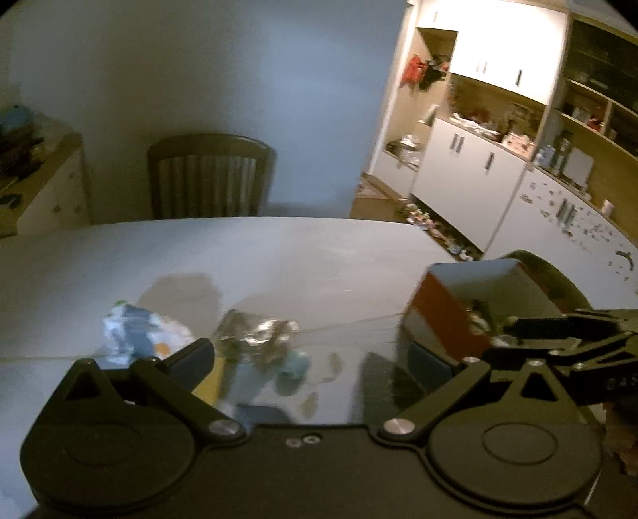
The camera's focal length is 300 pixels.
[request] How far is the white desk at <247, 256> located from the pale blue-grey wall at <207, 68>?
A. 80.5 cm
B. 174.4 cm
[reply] A.
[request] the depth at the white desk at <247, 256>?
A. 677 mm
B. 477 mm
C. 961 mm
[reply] B.
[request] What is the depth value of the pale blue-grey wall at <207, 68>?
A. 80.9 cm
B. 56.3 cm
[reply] A.
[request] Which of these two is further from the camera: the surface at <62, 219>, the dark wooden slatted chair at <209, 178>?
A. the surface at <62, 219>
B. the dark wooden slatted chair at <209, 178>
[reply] B.
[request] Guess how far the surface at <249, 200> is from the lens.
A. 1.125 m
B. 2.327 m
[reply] A.
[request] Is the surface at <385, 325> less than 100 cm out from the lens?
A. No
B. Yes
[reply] B.
